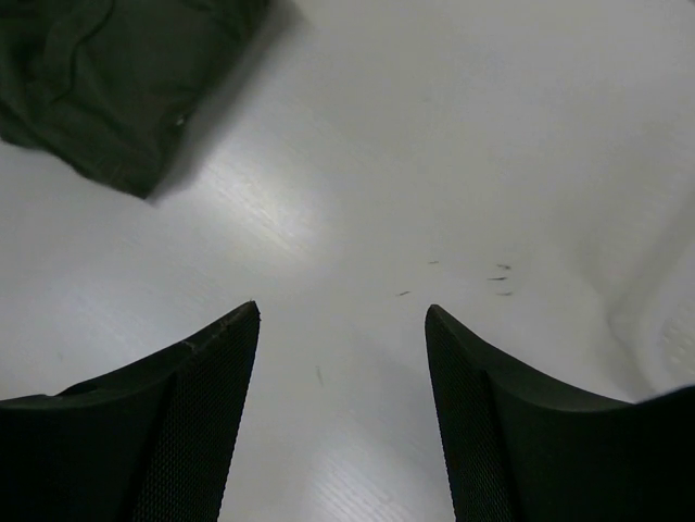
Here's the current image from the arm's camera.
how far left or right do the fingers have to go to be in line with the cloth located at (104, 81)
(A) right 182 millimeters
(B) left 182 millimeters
B
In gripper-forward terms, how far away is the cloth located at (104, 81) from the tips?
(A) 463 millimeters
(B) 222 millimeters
B
